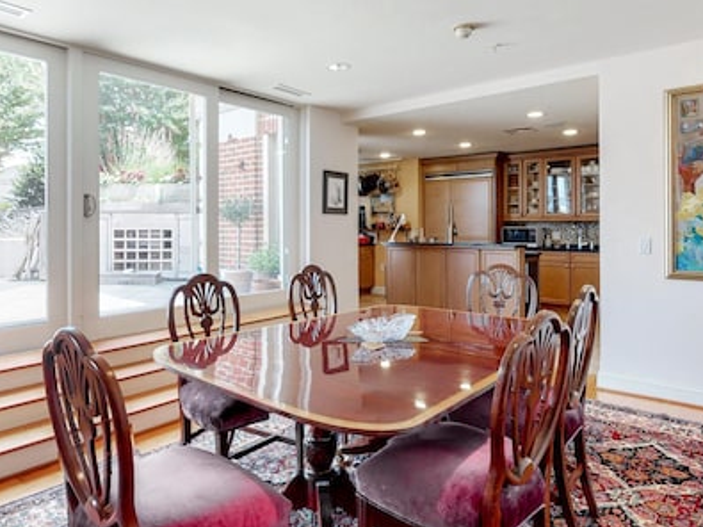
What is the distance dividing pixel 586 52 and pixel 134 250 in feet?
11.5

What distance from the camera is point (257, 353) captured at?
6.64 ft

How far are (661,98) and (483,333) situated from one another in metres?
2.26

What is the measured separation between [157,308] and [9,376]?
117 centimetres

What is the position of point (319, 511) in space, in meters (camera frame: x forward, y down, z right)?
(1.79, 0.82, -0.11)

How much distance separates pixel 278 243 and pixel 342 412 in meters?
3.76

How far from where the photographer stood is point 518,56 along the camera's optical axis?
3.52 meters

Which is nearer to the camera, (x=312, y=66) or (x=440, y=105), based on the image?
(x=312, y=66)

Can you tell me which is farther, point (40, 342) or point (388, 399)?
point (40, 342)

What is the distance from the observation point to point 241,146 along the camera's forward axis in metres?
4.66

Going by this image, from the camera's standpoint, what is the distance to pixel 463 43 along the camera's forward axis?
3.28 metres

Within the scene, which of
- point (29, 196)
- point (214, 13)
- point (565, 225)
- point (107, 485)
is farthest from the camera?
point (565, 225)

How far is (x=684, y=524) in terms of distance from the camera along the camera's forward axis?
80.4 inches

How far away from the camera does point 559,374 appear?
1483mm

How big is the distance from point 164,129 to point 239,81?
2.42ft

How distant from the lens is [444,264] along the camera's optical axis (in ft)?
21.2

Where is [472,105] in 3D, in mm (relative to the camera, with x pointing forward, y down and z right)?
(4612, -1443, 1106)

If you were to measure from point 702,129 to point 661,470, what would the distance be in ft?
6.82

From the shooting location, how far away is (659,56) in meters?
3.33

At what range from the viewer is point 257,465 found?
2594mm

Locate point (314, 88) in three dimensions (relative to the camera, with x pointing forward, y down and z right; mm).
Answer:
(4398, -1532, -323)

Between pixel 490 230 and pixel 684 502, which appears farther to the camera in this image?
pixel 490 230

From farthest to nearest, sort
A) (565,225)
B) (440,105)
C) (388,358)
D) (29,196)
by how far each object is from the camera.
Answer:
(565,225) > (440,105) > (29,196) > (388,358)
